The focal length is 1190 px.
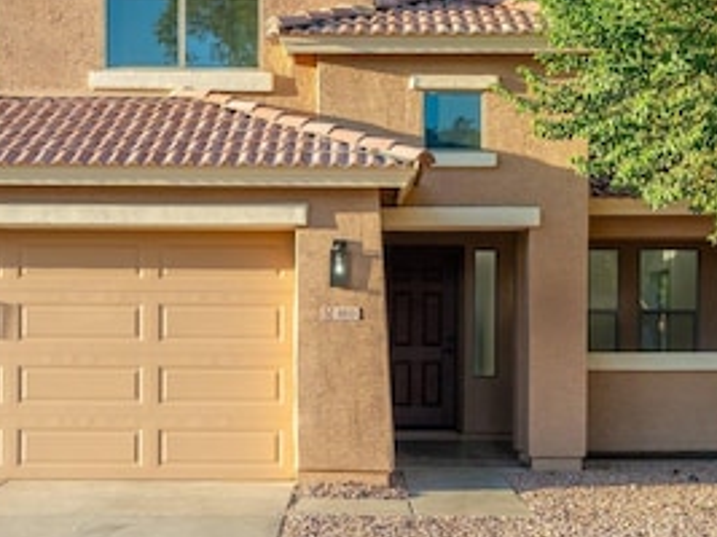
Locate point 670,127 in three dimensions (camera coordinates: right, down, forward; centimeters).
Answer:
(247, -113, 968)

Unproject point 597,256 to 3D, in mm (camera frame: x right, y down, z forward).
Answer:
(3030, -171, 15559)

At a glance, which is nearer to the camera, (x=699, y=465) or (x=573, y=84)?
(x=573, y=84)

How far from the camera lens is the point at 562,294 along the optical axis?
12.7 meters

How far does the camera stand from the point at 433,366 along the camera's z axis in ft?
50.7

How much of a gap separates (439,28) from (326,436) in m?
4.36

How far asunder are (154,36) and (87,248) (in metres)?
2.99

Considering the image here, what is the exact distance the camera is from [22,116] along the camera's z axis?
12.4m

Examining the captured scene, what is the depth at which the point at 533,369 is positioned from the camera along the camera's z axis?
12.8 m

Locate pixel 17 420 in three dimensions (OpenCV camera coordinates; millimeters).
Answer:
(-3354, 1489, 11638)

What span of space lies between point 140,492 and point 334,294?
2560mm

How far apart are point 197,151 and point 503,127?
3396 millimetres

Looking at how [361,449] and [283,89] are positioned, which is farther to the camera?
[283,89]

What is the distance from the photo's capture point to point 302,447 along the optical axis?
1127cm

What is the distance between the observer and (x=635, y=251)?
15.5m

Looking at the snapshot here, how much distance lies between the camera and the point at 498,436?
49.2 feet

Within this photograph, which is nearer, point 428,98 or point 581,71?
point 581,71

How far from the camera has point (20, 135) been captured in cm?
1165

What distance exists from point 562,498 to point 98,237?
502 centimetres

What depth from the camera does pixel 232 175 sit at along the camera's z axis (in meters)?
11.0

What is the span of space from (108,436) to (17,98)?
13.5ft
